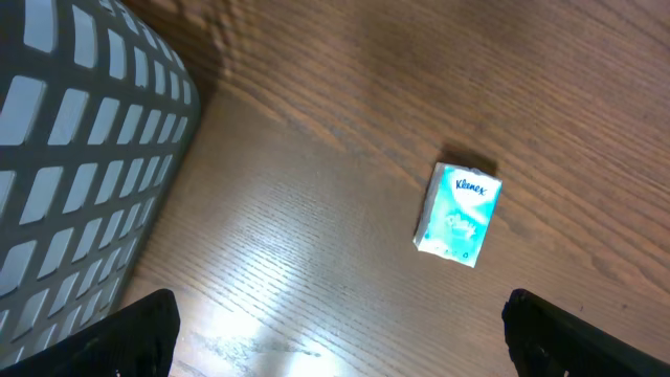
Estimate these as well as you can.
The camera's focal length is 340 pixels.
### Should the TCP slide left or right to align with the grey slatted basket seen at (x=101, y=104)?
left

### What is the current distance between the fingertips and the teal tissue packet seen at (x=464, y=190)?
about 0.208 metres

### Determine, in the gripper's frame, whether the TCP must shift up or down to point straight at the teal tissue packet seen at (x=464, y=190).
down

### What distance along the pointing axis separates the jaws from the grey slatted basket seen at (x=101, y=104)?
about 0.084 metres

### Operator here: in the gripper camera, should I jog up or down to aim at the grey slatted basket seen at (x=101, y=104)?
up

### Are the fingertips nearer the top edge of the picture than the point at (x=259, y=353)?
yes

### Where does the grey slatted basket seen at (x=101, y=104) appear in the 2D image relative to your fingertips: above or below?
above

